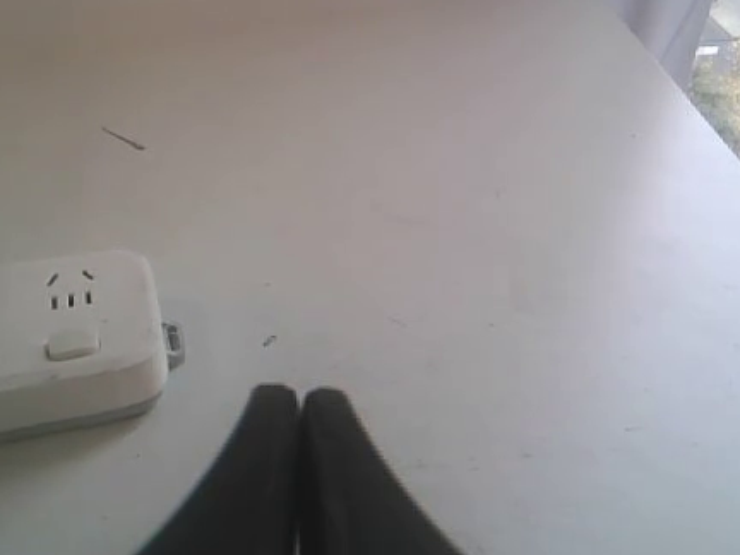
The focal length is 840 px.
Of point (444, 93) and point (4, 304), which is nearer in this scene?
point (4, 304)

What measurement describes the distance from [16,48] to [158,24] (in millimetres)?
98

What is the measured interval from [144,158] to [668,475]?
0.294 metres

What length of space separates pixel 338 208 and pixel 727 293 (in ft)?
0.576

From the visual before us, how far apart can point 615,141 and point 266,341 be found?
0.242 metres

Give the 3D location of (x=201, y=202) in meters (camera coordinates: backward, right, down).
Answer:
(-0.415, -0.084, -0.037)

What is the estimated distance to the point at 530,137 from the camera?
1.554ft

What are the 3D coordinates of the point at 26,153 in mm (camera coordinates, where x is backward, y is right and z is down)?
(-445, -187, -67)

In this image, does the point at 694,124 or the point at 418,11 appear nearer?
the point at 694,124

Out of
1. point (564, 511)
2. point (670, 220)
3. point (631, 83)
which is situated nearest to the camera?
point (564, 511)

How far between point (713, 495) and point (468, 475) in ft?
0.261

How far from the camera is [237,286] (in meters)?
0.368

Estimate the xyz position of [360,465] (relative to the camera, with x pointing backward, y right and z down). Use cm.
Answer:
(-9.5, -0.1, 2.1)

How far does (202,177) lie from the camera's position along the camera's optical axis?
0.433 meters

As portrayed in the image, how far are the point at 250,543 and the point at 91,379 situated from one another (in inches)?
8.68

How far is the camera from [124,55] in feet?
1.777

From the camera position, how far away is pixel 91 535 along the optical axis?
273 mm

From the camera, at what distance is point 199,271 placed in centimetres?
37.5

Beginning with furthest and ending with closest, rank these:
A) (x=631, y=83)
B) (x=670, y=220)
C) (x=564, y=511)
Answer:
(x=631, y=83)
(x=670, y=220)
(x=564, y=511)

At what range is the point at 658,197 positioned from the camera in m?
0.433

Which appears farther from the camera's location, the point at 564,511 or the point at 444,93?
the point at 444,93

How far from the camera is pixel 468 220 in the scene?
0.412m

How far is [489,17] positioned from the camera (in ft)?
1.972
